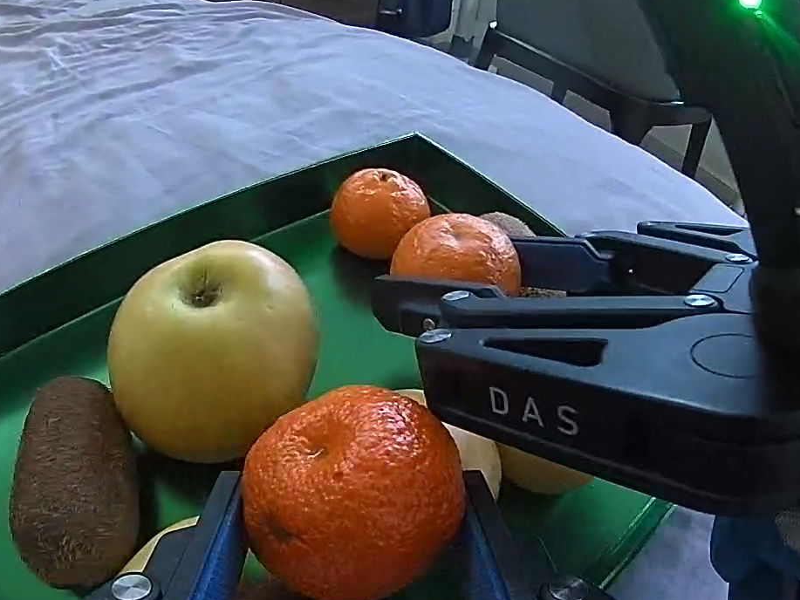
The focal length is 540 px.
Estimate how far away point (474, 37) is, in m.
1.519
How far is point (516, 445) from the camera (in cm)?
9.8
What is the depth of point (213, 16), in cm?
55.0
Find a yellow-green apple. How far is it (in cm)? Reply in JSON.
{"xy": [214, 336], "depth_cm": 15.0}
